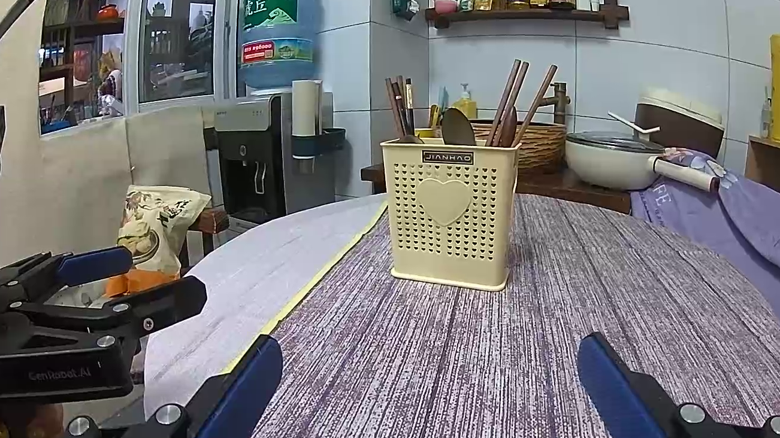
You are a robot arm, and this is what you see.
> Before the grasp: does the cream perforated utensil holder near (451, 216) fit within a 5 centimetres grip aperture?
No
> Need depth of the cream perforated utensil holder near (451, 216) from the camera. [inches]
15.0 inches
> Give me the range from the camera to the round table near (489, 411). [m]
0.228 metres
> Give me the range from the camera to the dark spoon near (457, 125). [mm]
405 millimetres
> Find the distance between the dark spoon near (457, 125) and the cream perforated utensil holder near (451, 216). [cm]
10.7 centimetres
